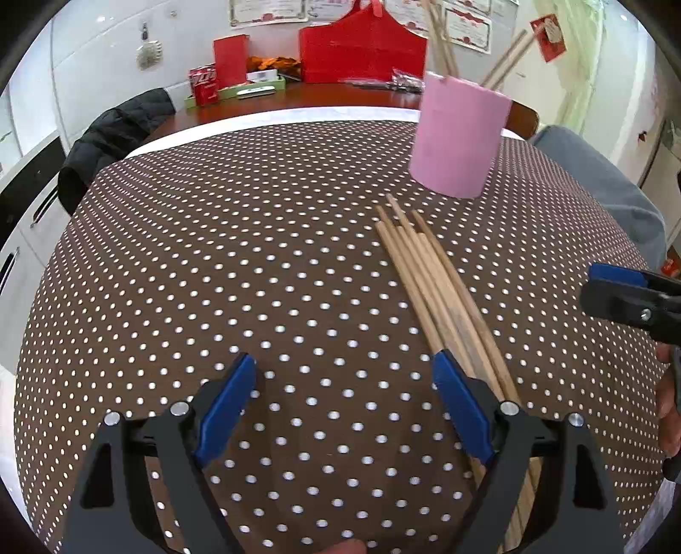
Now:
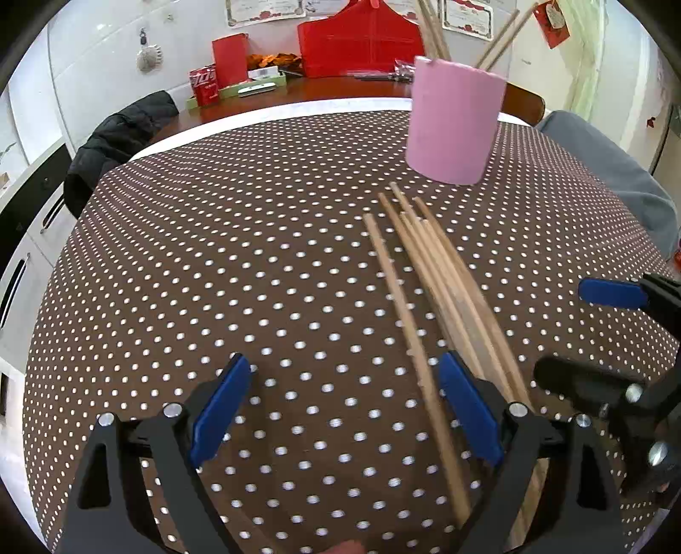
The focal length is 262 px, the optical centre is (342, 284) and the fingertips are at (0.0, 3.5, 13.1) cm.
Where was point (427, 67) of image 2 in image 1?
[439, 83]
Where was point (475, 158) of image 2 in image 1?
[479, 173]
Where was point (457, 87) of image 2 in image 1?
[466, 104]
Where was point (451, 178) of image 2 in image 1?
[454, 192]
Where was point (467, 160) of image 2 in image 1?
[470, 174]
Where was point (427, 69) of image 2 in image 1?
[438, 85]
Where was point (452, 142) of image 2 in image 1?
[457, 157]
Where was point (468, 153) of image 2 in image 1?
[472, 167]
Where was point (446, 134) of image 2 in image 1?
[453, 149]
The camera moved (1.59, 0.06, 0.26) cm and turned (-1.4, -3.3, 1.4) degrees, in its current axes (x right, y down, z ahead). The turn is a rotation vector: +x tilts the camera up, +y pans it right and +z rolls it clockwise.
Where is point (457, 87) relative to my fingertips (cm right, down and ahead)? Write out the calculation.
Same point in image 1: (466, 104)
Lens distortion: large, but it has little effect on this depth
Without the rotation = (466, 104) rotated by (1.4, 3.3, -1.4) degrees = (483, 86)
Disparity in x = 483 - 457 = 26 px
Pixels from centre = 483 - 342 = 141 px
Depth = (focal length * move right - pixels from centre * move ahead) / disparity = (262 * 1.59 - 141 * 0.26) / 26 = (416.58 - 36.66) / 26 = 379.92 / 26 = 14.6 cm
Right of the camera: about 8.9 cm
Down from the camera: about -15.3 cm
From the fingertips = (right, down, depth) - fingertips = (8.9, -15.3, 14.6) - (0.0, 3.5, 13.1) = (8.9, -18.8, 1.5) cm
Between the fingers? no
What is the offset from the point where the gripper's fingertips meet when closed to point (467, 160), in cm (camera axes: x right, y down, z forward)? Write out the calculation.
Same point in image 1: (470, 174)
Lens distortion: large, but it has little effect on this depth
Without the rotation = (470, 174) rotated by (1.4, 3.3, -1.4) degrees = (488, 159)
Disparity in x = 488 - 467 = 21 px
Pixels from centre = 488 - 342 = 146 px
Depth = (focal length * move right - pixels from centre * move ahead) / disparity = (262 * 1.59 - 146 * 0.26) / 21 = (416.58 - 37.96) / 21 = 378.62 / 21 = 18.0 cm
Right of the camera: about 10.2 cm
Down from the camera: about -10.2 cm
From the fingertips = (right, down, depth) - fingertips = (10.2, -10.2, 18.0) - (0.0, 3.5, 13.1) = (10.2, -13.7, 4.9) cm
Between the fingers? no
